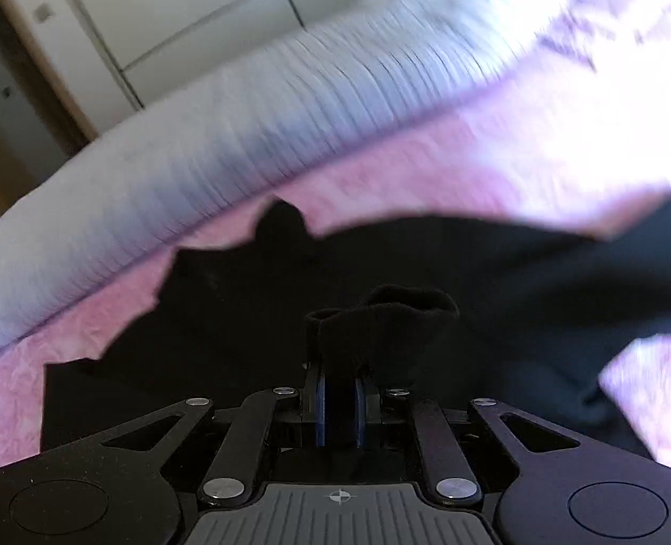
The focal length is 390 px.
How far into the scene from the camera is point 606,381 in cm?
22.0

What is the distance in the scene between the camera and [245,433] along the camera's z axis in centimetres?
7.5

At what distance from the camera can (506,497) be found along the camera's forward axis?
0.05 m

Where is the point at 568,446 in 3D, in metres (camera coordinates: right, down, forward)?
(0.048, 0.036, 0.066)

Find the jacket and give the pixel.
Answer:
(235, 315)

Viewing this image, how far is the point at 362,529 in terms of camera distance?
4.8 cm

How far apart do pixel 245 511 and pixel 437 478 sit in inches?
1.25

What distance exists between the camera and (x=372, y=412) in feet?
0.31

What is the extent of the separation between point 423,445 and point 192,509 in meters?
0.04

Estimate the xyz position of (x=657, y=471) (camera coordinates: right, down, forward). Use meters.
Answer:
(0.059, 0.037, 0.048)

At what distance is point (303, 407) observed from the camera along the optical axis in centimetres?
9.7

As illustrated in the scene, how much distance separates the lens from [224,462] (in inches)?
2.52

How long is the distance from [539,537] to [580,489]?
0.01 metres

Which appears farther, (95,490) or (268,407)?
(268,407)

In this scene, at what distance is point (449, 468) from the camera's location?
0.203ft

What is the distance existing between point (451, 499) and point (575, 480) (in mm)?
23

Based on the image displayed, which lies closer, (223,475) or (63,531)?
(63,531)
